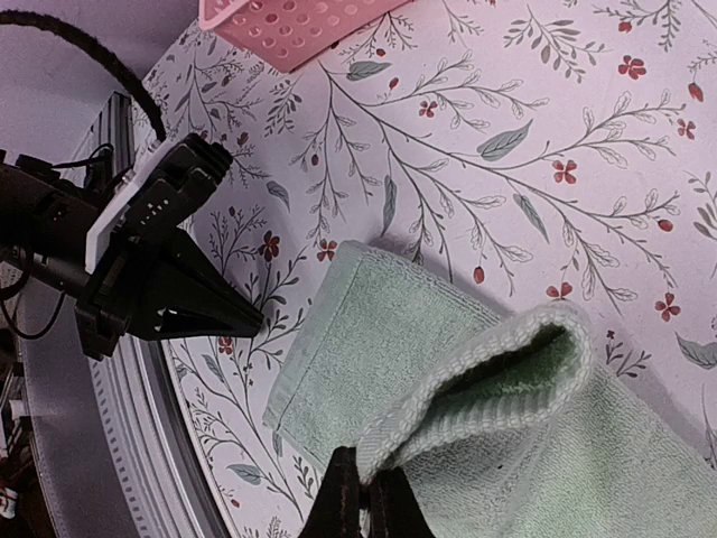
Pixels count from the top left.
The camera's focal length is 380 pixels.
the spot at pixel <388, 307> z distance from camera (cm) = 19.3
the spot at pixel <268, 361> depth estimate (cm) = 23.5
line length the spot at pixel <388, 307> to the spot at pixel <58, 447> (cm) = 58.4
proximity winner the spot at pixel <27, 302> vs the spot at pixel <212, 213> = spot at pixel <212, 213>
the spot at pixel <186, 117> distance from viewpoint (cm) = 33.0
farther-by the spot at pixel <58, 447> vs the spot at pixel <638, 446> (cm) = 28.7
